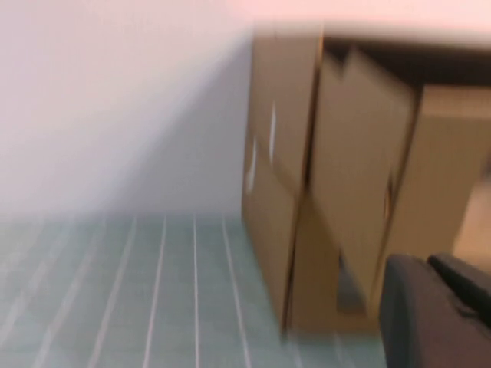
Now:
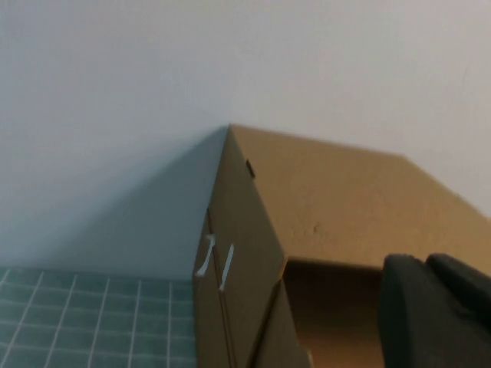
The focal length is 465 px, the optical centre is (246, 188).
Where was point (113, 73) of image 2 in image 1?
out of view
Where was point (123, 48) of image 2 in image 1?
out of view
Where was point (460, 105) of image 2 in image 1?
out of view
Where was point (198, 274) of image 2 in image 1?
[247, 190]
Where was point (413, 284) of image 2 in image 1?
on the gripper
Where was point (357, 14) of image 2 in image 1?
out of view
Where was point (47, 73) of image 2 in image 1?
out of view
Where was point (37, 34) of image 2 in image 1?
out of view
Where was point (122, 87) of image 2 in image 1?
out of view
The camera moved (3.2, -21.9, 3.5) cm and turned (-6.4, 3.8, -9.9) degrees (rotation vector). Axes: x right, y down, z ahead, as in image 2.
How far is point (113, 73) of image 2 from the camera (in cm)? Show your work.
In image 1: out of view, so can't triangulate
Estimated depth ~ 61.4 cm
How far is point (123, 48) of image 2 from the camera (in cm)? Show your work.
In image 1: out of view, so can't triangulate
Estimated depth ~ 60.1 cm
